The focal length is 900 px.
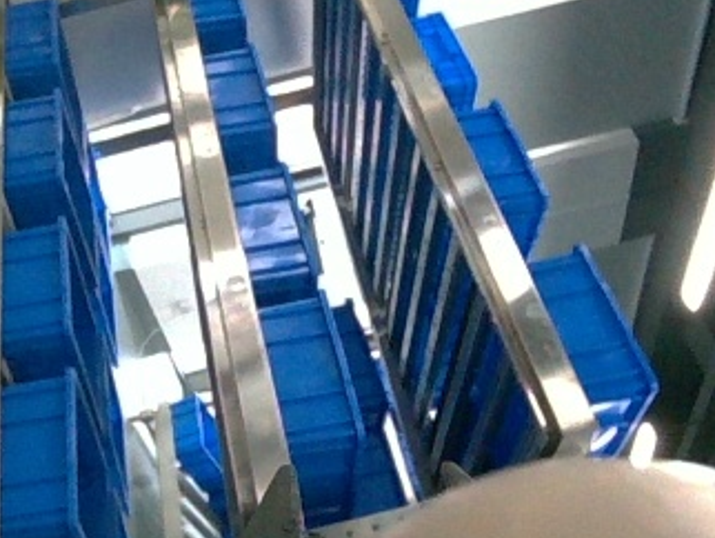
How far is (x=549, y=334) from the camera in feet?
5.785

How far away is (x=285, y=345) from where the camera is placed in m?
1.839

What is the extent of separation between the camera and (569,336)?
181.5 centimetres

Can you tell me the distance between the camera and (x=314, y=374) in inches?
70.37

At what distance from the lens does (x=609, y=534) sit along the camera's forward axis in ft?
0.240

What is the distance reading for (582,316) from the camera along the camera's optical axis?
184.3cm

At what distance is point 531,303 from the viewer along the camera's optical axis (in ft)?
5.954

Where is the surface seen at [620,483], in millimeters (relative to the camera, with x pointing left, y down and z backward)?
(-22, 18, -78)

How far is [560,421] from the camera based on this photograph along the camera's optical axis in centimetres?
164.2

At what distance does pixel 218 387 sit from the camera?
1.741 metres
